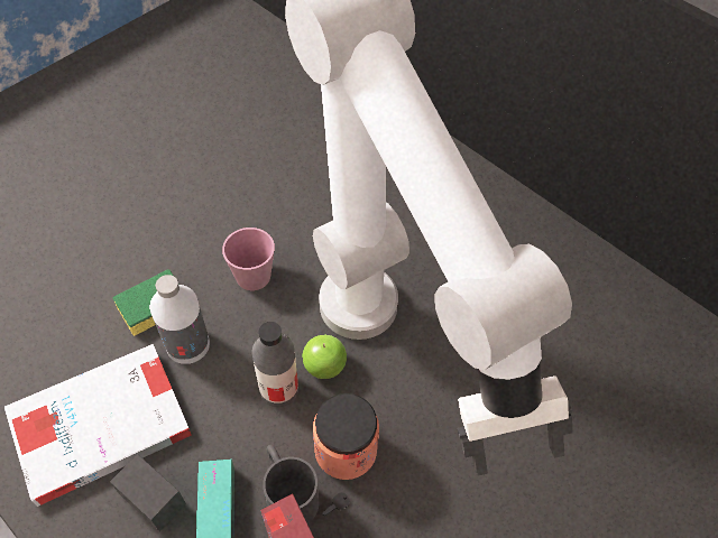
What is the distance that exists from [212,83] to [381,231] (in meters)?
0.66

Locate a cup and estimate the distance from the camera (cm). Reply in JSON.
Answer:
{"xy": [249, 254], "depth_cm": 124.2}

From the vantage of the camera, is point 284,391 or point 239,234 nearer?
point 284,391

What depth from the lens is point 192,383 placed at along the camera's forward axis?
3.719ft

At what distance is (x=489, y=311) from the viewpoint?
72.6 cm

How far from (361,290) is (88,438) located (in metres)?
0.44

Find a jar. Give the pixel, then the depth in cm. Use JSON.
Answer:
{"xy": [346, 436], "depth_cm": 98.0}

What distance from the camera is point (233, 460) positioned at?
1.07 m

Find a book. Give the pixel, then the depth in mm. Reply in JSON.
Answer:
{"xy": [94, 424], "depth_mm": 1067}

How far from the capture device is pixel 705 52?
3.141ft

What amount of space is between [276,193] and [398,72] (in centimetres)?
61.7

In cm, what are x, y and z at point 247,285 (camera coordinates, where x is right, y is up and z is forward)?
(-18.0, -2.6, 121.0)

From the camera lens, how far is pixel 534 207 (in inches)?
52.72

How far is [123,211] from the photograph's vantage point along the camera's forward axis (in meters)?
1.32

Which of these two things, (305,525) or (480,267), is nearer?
(480,267)

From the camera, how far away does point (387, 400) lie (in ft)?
3.69

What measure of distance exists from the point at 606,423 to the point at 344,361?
397 mm

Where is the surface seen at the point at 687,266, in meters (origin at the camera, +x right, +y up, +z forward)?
(0.524, 0.004, 1.200)

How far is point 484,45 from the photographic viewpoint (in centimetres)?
123.0

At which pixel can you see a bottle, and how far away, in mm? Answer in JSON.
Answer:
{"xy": [275, 365], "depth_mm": 1010}

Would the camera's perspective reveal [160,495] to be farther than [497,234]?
Yes
